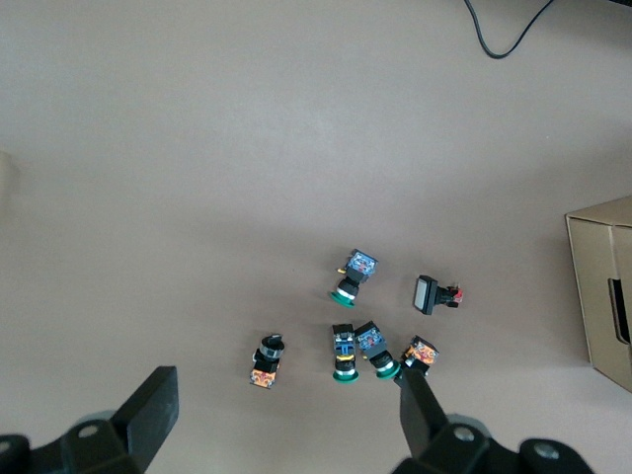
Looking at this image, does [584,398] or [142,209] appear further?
[584,398]

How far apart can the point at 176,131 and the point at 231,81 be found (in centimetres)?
10.2

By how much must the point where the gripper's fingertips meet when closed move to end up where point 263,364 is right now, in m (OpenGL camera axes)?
(-0.067, -0.118, -0.373)

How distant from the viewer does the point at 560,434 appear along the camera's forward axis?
1.902 feet

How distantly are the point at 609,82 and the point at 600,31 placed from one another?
6.8 cm

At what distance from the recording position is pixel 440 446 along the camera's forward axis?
100mm

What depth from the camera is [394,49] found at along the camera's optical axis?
50.7 cm

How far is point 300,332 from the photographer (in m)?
0.555

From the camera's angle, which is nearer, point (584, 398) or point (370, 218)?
point (370, 218)

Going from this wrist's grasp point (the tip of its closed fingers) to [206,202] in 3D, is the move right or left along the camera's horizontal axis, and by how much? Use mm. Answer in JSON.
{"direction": "left", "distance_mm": 144}

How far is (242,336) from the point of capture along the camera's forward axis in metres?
0.556

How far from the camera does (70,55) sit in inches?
19.94

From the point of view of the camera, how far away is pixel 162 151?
52.2cm

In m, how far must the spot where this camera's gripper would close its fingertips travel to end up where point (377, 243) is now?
0.391

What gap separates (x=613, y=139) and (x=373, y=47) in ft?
1.165

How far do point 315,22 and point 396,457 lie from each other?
0.640 metres

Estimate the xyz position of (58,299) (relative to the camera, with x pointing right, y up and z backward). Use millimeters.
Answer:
(-376, -89, -549)

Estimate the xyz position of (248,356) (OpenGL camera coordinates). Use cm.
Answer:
(-10.3, -17.4, -56.0)

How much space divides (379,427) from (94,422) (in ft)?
1.779

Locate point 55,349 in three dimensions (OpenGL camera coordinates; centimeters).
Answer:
(-38.7, -16.3, -55.8)

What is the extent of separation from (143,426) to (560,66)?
619mm

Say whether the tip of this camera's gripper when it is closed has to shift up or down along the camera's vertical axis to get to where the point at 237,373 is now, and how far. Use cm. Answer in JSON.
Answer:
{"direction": "down", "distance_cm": 14.0}

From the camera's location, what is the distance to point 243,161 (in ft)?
1.721

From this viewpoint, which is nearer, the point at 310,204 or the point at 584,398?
the point at 310,204

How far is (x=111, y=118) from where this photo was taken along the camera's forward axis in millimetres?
517
